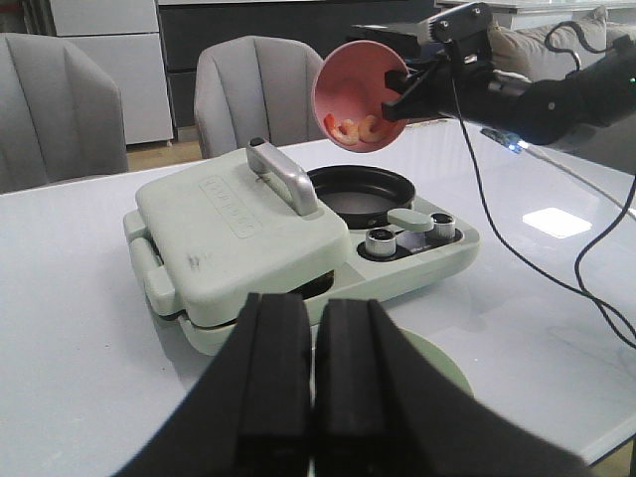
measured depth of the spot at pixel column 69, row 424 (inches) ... 15.9
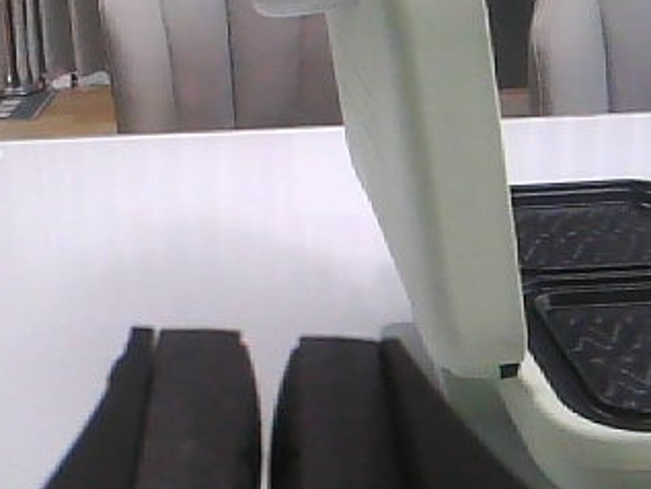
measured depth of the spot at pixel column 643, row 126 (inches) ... 35.2
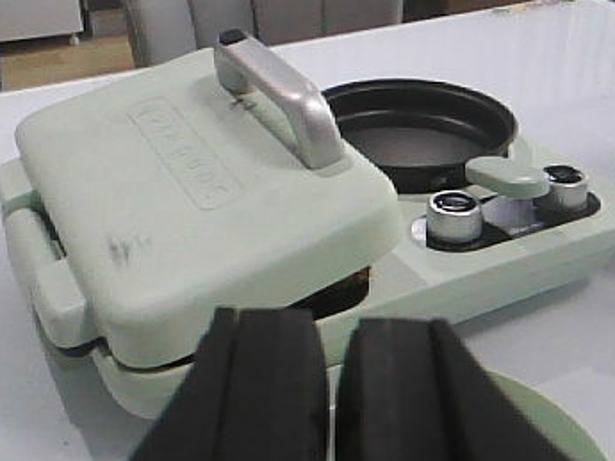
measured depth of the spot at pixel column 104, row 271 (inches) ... 17.5
